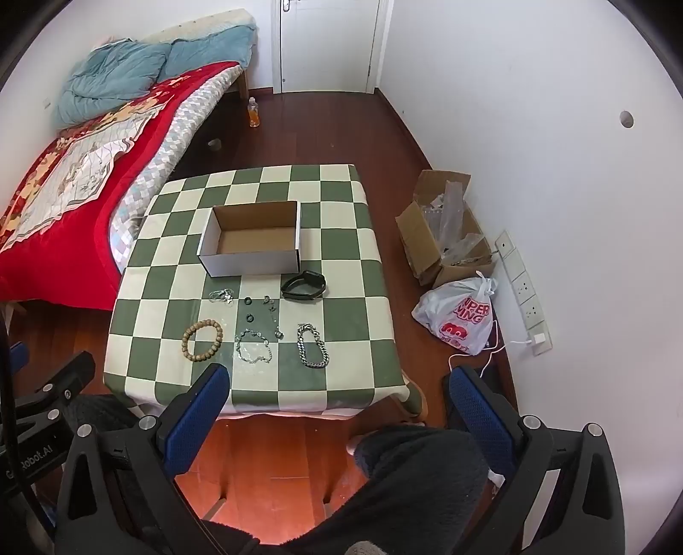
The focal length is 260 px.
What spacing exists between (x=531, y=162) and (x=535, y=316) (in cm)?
49.8

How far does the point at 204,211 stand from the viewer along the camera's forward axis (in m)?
0.545

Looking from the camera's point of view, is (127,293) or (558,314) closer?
(127,293)

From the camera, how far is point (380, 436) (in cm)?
47.8

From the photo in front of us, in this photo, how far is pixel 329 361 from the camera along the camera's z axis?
412 millimetres

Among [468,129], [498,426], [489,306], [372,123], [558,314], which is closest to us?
[498,426]

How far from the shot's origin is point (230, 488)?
1.989ft

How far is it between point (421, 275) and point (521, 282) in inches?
14.69

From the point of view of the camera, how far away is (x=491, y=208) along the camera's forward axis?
856mm

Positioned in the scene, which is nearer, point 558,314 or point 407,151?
point 558,314

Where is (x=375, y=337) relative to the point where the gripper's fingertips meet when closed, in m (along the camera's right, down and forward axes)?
(0.058, 0.042, 0.309)

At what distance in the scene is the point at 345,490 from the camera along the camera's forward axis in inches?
25.34

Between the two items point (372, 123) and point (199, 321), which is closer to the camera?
point (199, 321)

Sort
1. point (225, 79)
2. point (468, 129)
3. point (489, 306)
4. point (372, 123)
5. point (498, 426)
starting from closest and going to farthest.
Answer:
point (498, 426), point (489, 306), point (468, 129), point (225, 79), point (372, 123)

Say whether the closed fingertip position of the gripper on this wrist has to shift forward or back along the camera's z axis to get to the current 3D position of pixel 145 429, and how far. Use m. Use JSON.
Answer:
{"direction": "back", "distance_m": 0.073}

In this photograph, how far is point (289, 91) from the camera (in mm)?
1902

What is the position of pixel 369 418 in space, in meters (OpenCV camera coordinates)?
(0.093, 0.406, 0.765)

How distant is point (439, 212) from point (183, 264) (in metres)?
0.956

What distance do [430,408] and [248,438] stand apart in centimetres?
60.9

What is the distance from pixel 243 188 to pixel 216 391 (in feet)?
1.994

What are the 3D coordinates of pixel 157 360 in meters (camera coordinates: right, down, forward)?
(-0.326, 0.127, 0.377)

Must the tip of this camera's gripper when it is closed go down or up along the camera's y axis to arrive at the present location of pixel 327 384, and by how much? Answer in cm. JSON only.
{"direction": "down", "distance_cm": 11.0}

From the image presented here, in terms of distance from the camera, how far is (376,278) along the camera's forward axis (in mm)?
493

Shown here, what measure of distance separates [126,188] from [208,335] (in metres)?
0.553

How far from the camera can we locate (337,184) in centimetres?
61.3

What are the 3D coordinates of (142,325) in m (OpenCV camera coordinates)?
(-0.384, 0.069, 0.403)

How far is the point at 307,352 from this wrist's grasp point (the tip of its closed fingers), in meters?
0.299
